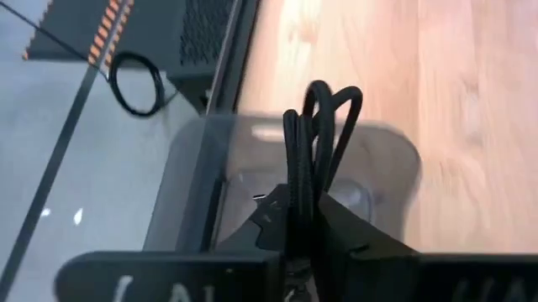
Query: In the approach direction, what's the distance between the fingertips and the dark grey tray @ (197, 168), in centimeters? A rough figure will do. Use a full sentence.
Result: Looking down the gripper's axis, the fingertips are behind the dark grey tray @ (197, 168) by 6 cm.
Query: how far is the dark grey tray @ (197, 168) off the gripper centerline, left or right, in centimeters? A rough figure will do. Use a full sentence.
Result: The sideways correction needed to align the end effector with the dark grey tray @ (197, 168) is 6 cm to the left.
